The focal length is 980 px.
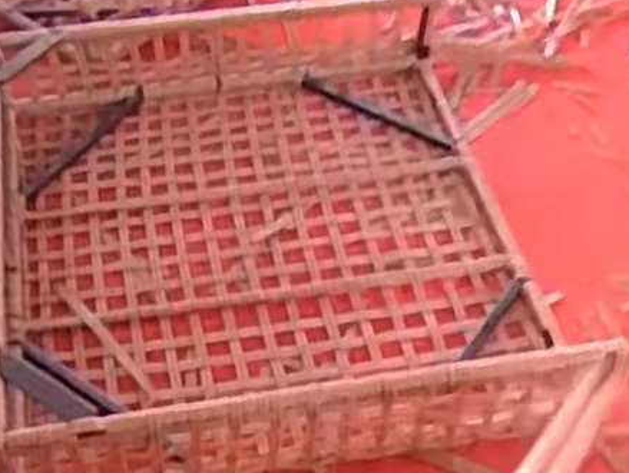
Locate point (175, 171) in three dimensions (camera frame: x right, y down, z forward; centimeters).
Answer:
(-17.5, -8.2, 122.0)

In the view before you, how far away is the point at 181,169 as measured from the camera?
1219 mm

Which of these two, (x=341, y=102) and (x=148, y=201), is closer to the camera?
(x=148, y=201)

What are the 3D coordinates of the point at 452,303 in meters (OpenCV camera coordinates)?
(0.156, 0.076, 1.141)

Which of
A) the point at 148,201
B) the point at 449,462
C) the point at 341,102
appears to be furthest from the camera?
the point at 341,102

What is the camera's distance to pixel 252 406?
0.903 metres

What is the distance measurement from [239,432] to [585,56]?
0.791 m

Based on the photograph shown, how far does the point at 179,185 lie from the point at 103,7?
290mm

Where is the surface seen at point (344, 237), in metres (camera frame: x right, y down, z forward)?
(0.035, 0.001, 1.184)

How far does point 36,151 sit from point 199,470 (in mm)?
498

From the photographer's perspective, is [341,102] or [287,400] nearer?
[287,400]

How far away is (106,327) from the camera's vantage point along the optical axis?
107.8 centimetres

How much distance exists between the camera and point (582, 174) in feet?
4.268

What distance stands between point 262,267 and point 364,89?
1.025 ft

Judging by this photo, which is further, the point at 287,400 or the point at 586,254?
the point at 586,254

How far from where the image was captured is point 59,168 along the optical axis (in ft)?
3.956

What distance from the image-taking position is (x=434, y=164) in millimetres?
1256

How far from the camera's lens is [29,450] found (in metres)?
0.863

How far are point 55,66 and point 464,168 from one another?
536mm

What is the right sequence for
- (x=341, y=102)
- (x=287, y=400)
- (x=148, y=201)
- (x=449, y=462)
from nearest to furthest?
(x=287, y=400), (x=449, y=462), (x=148, y=201), (x=341, y=102)

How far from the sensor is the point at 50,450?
34.51 inches

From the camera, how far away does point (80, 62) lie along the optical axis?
4.063 ft

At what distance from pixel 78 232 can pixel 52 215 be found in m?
0.037
